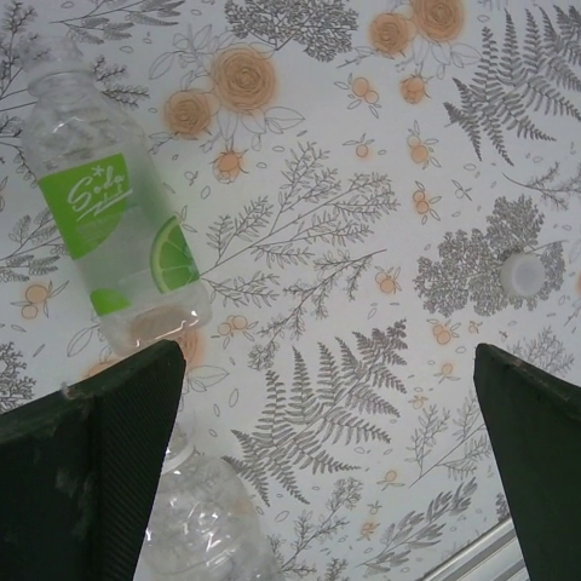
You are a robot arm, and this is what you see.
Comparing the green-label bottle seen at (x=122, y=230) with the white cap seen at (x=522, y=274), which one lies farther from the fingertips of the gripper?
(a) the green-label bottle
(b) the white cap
(b) the white cap
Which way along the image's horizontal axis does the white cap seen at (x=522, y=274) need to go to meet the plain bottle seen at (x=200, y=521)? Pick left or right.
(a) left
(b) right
(a) left
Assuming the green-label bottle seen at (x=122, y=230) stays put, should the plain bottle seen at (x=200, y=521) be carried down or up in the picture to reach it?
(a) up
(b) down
(a) up
